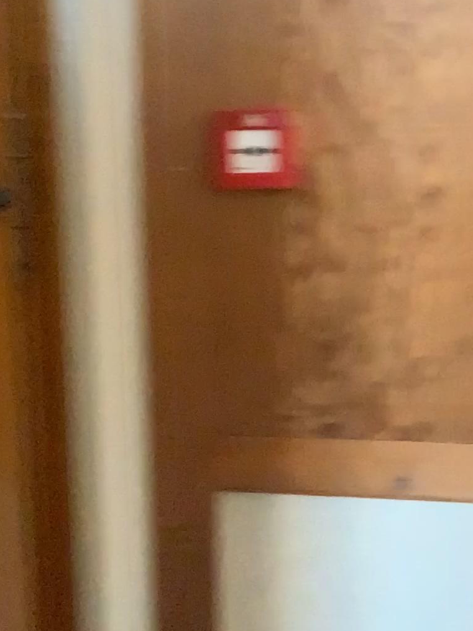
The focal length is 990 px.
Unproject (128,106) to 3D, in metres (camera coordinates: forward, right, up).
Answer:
(1.59, -0.17, 0.33)

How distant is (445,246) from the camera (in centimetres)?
167

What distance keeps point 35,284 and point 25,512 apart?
0.34 metres

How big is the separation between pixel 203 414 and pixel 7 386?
1.48ft

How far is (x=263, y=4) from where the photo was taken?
1622 millimetres

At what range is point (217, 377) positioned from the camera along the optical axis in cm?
177

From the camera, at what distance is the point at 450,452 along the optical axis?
68.5 inches

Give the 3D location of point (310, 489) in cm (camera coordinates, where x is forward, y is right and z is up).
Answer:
(180, 13, -31)

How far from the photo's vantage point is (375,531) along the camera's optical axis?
1819 millimetres

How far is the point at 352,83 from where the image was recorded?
1628 mm

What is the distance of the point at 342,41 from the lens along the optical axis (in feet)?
5.30

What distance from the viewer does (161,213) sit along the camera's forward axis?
172 centimetres

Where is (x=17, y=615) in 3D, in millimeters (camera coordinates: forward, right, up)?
(1403, -310, -423)

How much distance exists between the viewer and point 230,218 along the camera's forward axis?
170 cm

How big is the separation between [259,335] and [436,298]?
31cm
